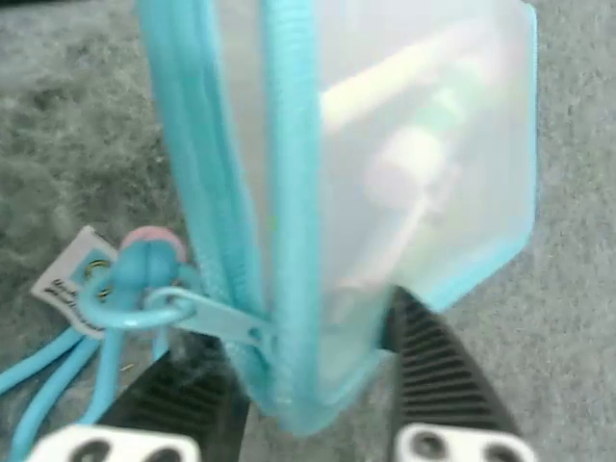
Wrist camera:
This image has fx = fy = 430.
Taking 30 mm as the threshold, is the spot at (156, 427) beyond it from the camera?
yes
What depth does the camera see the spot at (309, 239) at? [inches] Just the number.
4.0
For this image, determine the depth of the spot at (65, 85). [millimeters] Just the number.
151
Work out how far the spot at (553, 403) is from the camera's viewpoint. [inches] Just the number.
10.0
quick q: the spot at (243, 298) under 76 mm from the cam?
no
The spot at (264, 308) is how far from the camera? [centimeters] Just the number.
10.2
